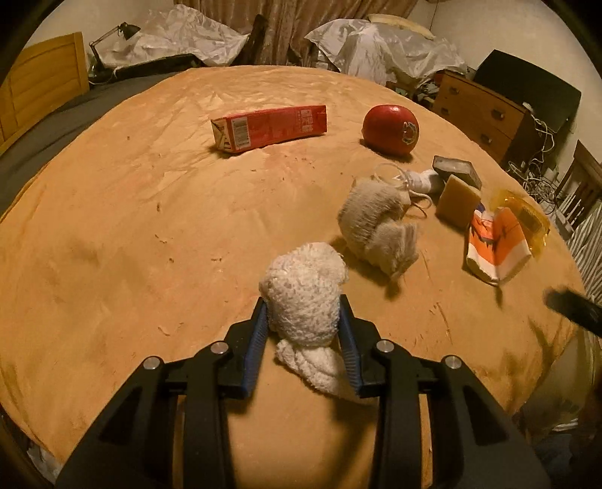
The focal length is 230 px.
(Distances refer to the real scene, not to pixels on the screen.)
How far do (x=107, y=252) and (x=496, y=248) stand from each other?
1.133ft

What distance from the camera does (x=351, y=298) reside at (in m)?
0.133

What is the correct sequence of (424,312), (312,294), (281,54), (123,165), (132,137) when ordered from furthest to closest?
(281,54)
(132,137)
(123,165)
(424,312)
(312,294)

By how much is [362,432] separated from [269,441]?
43 millimetres

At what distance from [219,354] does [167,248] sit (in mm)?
95

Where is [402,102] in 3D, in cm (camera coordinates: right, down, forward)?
(37.7, -55.4, 69.4)

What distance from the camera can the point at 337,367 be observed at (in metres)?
0.093

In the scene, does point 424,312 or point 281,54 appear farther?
point 281,54

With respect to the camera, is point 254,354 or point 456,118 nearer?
point 254,354

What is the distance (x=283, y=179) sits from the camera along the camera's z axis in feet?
0.652

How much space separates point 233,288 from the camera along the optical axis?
0.124m

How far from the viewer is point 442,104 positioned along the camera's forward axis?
1.244 m

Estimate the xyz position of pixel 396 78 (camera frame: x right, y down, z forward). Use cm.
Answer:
(79.1, -143.2, 145.4)

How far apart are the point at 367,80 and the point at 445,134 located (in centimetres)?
78.0

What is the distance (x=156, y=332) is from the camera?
0.096 metres

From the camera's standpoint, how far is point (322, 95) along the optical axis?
0.510 metres

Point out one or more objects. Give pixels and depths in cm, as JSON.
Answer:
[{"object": "orange-and-white wrapper", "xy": [497, 248], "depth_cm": 17.6}, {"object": "grey wad", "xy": [376, 230], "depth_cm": 13.8}, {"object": "white fluffy wad", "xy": [305, 297], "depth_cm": 9.8}, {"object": "red carton", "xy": [271, 128], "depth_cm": 22.7}, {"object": "tan blanket", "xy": [113, 226], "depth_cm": 13.5}]

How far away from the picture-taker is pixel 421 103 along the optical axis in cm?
148.0
